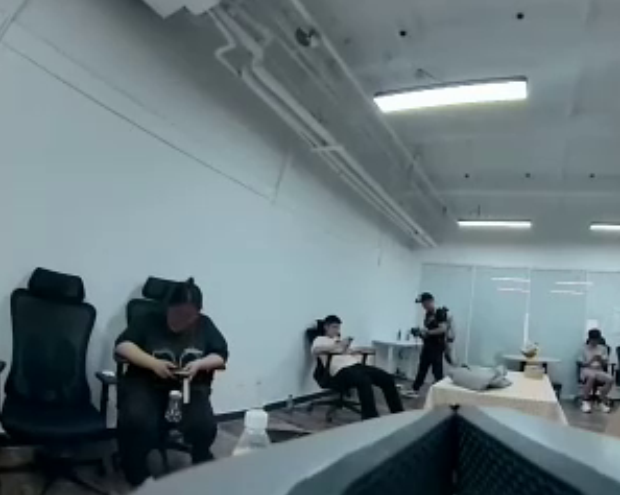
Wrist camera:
The surface at 207,439 further away than the surface at 216,322? Yes or no?
No.
How much distance separates the camera from the surface at 495,115, in cm? A rough figure will do.
It's about 304 centimeters away.
ok so the surface at 216,7 and the surface at 474,214, which one is further away from the camera in this shot
It's the surface at 474,214.
